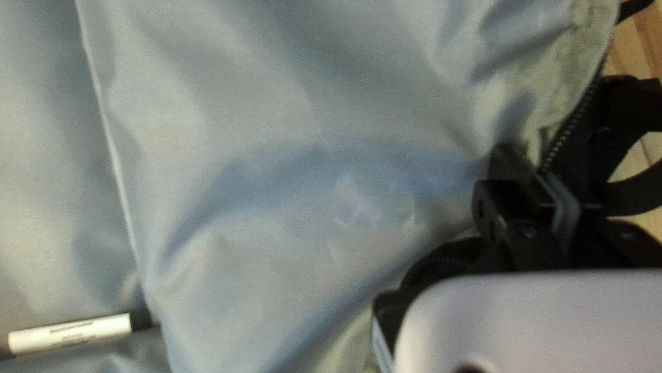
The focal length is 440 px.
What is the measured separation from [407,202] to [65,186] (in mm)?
139

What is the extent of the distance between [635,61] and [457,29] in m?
0.23

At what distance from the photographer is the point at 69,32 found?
179mm

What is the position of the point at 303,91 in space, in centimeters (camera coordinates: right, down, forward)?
(-1.0, -3.5, 16.4)

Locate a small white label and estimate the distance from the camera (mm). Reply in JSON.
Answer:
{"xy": [70, 333], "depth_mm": 195}

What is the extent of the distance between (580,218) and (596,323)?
0.06 meters

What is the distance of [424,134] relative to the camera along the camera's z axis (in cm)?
16.6

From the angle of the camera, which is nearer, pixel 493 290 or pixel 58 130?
pixel 493 290

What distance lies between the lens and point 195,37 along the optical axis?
163 millimetres

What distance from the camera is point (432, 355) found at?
0.08m

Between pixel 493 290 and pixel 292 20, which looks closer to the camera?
pixel 493 290

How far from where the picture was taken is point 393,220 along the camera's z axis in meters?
0.17

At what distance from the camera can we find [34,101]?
17.8 centimetres

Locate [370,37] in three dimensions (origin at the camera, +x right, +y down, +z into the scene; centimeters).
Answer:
(1.5, -5.5, 16.4)

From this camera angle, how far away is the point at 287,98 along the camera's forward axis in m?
0.16

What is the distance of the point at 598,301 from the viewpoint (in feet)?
0.27

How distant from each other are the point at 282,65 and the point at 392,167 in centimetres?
5.6
